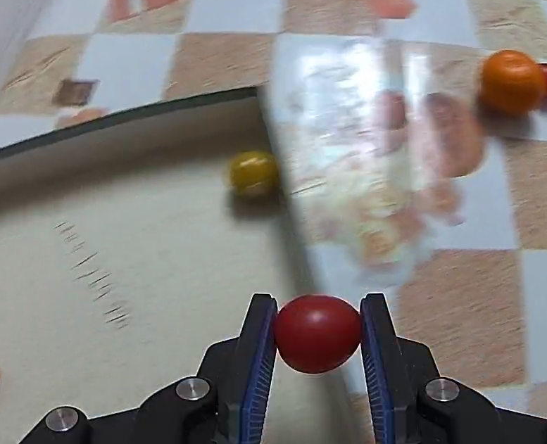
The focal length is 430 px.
Question: How far from the camera would you say the spot at (341,353) is?
Answer: I'd estimate 0.113 m.

Question: Find the depth of the spot at (155,237).
Answer: Maybe 0.197 m.

Question: Which is the more distant of the spot at (389,22) and the spot at (274,235)?
Answer: The spot at (389,22), I'd say.

